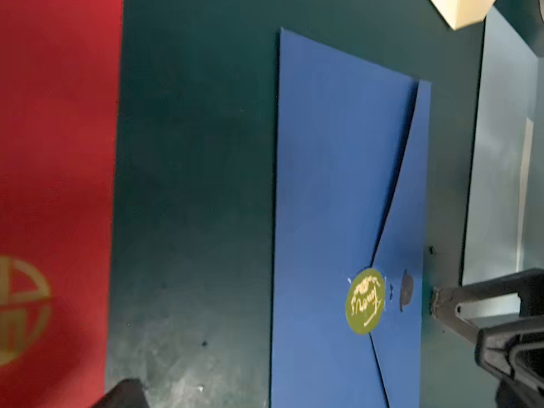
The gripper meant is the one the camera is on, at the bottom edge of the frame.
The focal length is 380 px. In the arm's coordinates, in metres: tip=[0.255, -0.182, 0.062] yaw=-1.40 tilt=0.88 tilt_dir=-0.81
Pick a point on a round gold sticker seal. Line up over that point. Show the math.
Round gold sticker seal: pixel (366, 302)
Spot straight below the gripper: (218, 339)
Offset right in the picture ≈ 0.080 m
Offset up in the picture ≈ -0.005 m, ignoring height (the point only appears above the landing spot because of the viewpoint)
Picture right, in the arm's axes = (cos(yaw), sin(yaw)) = (cos(-1.40), sin(-1.40)) = (0.170, -0.985)
Picture up, in the arm's axes = (-sin(yaw), cos(yaw)) = (0.985, 0.170)
Move = offset right × picture right + offset up × picture up = 0.080 × (0.170, -0.985) + (-0.005) × (0.985, 0.170) = (0.009, -0.080) m
New position = tip + move = (0.255, -0.182) + (0.009, -0.080) = (0.264, -0.262) m
Distance to move = √(0.009² + (-0.080)²) = 0.081 m
Already lined up (within 0.02 m)? 0.081 ≥ 0.02, so no
